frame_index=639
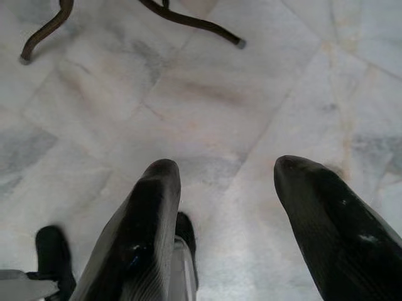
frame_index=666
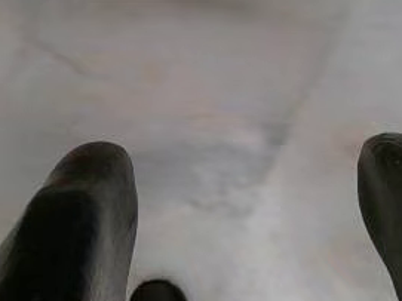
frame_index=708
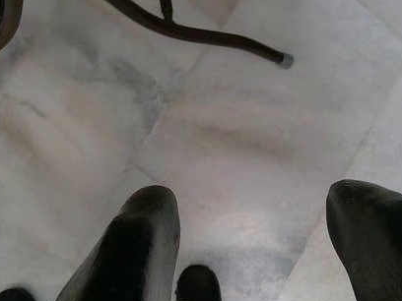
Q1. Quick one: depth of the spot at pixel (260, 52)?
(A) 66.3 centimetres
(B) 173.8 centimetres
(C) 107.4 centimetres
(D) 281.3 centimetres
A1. (A)

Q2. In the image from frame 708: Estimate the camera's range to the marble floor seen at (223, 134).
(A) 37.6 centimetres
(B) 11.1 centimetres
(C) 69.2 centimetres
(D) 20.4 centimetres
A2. (C)

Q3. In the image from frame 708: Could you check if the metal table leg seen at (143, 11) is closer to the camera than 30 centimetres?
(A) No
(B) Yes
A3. (A)

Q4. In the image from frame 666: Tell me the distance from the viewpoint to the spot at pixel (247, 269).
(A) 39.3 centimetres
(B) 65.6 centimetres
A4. (B)

